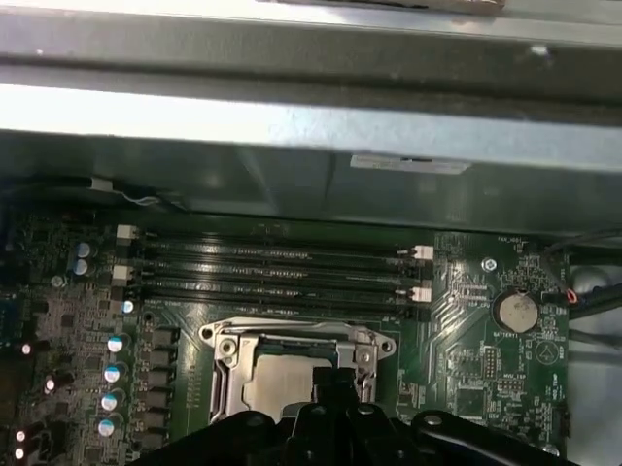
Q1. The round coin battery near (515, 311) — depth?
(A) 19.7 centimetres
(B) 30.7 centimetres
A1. A

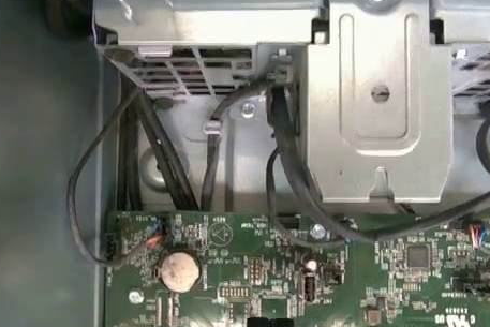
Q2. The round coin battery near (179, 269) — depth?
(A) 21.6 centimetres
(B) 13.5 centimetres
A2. A

